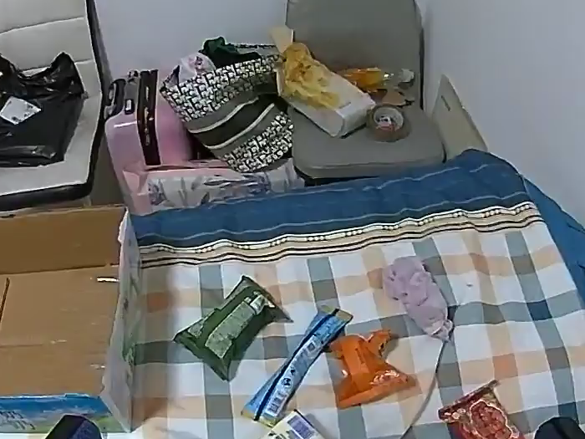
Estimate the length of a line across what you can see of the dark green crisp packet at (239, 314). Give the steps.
Real size ≈ 11.2 cm
Edges: (199, 360), (263, 289)
Apparent size = √((263 - 199)² + (360 - 289)²) = 96 px
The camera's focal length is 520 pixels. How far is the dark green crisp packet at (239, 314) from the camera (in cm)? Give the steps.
Distance = focal length · real size / apparent size = 520 · 11.2 / 96 = 60.7 cm
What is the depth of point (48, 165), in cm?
124.4
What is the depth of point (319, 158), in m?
1.31
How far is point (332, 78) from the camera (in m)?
1.34
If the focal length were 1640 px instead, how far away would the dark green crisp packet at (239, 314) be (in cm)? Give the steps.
Distance = focal length · real size / apparent size = 1640 · 11.2 / 96 = 191.3 cm
